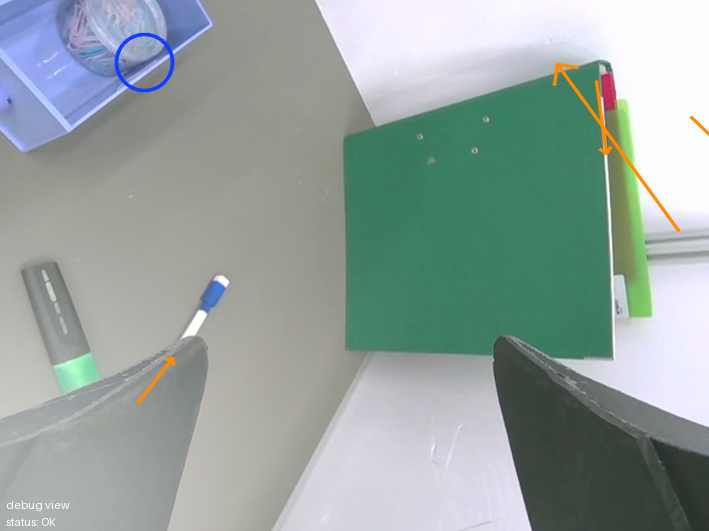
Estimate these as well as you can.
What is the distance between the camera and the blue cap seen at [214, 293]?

roughly 46.2cm

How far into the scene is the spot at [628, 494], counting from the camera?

roughly 7.4cm

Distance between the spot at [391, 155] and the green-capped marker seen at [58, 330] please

roughly 40.5cm

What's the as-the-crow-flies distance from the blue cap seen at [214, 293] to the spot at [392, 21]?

roughly 40.1cm

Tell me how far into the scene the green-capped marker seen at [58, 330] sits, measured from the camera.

roughly 34.9cm

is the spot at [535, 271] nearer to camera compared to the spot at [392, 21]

yep

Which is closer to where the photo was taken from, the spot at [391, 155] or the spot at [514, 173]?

the spot at [514, 173]

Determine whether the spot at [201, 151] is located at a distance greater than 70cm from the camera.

nope

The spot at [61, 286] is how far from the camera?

roughly 35.7cm

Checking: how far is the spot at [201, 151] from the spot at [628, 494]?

roughly 46.9cm

